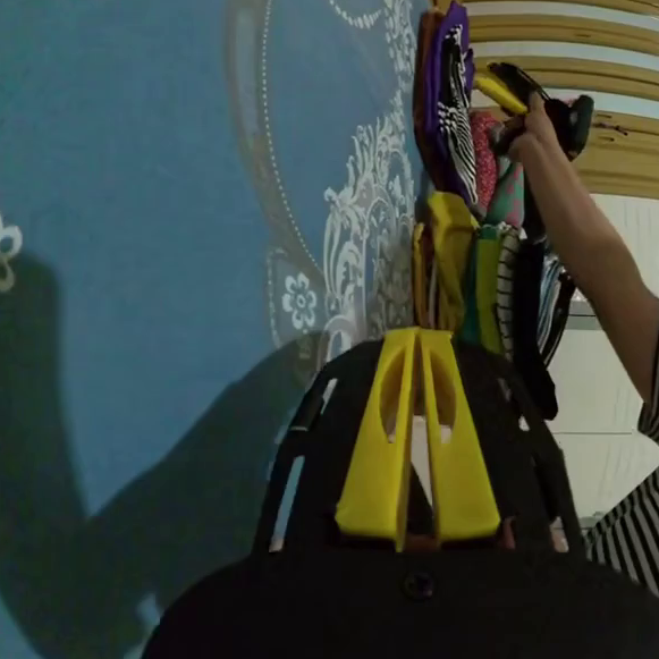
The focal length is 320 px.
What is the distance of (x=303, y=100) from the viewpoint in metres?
0.21

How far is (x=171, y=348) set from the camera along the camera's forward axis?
139 millimetres

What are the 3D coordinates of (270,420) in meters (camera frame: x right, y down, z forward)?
(-0.038, 0.055, 0.197)

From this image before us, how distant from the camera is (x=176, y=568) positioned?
0.401ft

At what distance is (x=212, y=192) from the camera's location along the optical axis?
0.15 m

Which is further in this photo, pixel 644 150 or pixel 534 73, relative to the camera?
pixel 534 73

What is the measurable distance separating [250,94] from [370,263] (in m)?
0.21

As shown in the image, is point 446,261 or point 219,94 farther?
point 446,261

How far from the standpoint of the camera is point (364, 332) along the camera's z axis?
32.4 cm

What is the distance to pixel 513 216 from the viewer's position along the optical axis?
85.4 cm

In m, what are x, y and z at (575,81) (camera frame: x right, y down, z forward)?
(1.172, -1.372, 1.037)

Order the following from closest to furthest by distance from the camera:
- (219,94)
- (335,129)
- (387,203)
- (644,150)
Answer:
(219,94) → (335,129) → (387,203) → (644,150)

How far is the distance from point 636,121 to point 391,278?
1.80 m

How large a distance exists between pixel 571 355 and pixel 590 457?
561mm

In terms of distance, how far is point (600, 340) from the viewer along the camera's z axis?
104.8 centimetres

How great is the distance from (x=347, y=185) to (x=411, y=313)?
0.25 metres

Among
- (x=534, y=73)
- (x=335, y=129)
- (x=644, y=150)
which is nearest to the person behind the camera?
(x=335, y=129)

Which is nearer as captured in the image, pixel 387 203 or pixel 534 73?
pixel 387 203

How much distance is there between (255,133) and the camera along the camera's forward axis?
17.5 centimetres

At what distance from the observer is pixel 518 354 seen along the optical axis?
0.47m

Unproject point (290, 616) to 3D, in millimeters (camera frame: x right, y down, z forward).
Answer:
(-10, 49, 43)

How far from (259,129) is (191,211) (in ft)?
0.25

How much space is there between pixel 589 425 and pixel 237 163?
1655mm
